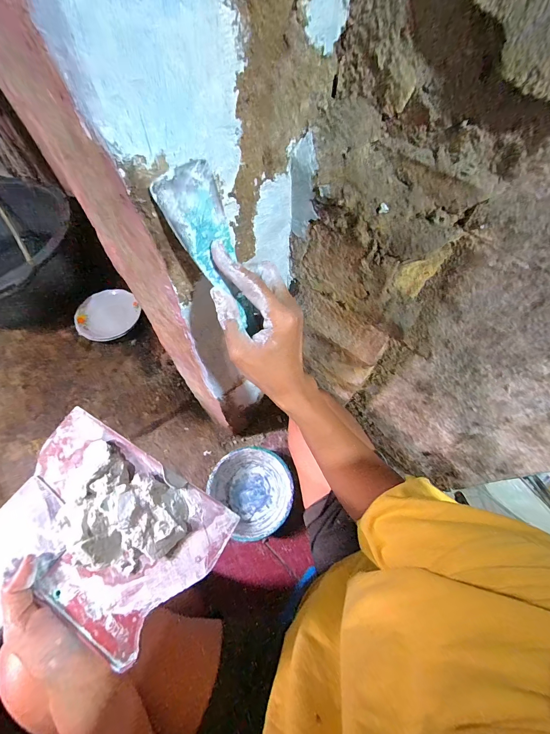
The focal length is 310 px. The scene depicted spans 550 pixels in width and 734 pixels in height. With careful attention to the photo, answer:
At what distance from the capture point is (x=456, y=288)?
0.36 metres

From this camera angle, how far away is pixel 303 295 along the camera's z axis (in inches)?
18.86

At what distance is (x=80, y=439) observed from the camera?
0.32m

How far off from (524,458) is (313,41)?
0.57m

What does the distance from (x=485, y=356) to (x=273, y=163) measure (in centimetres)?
33.7

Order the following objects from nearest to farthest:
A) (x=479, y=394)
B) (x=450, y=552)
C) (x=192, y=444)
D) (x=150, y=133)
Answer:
(x=150, y=133), (x=450, y=552), (x=479, y=394), (x=192, y=444)

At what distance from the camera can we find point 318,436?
33.2 centimetres

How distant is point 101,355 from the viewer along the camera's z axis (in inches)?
41.33

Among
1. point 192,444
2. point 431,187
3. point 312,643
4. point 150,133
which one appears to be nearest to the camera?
point 150,133

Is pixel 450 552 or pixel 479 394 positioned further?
pixel 479 394

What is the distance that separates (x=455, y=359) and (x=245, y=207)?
34.0 cm

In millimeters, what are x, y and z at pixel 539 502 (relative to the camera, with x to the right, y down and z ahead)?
(754, 387, 881)

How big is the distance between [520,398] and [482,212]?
248mm

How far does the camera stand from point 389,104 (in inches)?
10.75

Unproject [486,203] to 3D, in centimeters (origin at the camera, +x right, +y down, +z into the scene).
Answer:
(18.7, -14.5, 27.3)

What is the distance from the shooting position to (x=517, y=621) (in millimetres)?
188

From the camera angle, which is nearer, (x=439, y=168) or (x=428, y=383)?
(x=439, y=168)

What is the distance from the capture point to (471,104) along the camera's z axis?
23.9cm

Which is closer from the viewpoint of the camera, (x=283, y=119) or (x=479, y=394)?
(x=283, y=119)

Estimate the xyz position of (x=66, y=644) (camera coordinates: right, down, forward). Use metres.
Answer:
(-0.171, 0.227, 0.253)

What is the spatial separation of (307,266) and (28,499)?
40.8 cm

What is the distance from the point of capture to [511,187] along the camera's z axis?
0.848ft

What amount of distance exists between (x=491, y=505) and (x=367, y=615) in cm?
70.3
